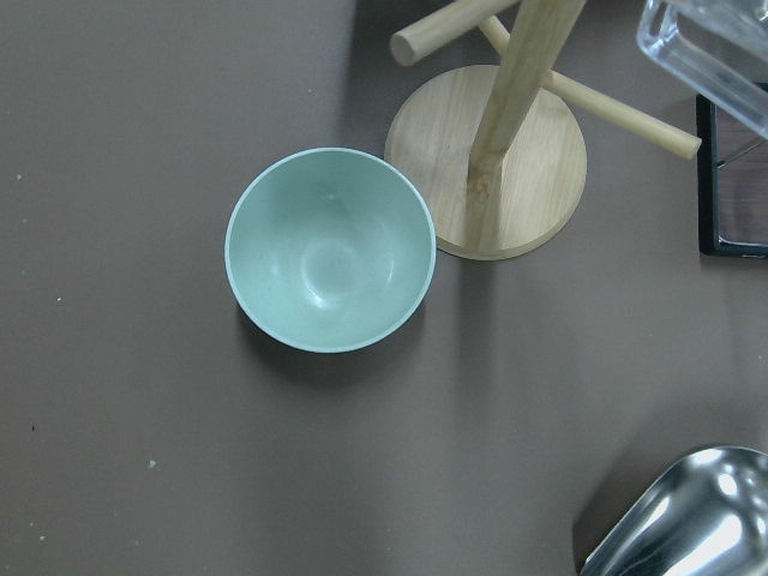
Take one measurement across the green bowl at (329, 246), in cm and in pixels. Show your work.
Real span: about 13.3 cm
Edge pixels: (225, 250), (435, 250)
Apparent span = 435 - 225 = 210 px
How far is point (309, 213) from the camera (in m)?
0.393
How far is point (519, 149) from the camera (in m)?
0.407
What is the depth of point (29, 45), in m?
0.438
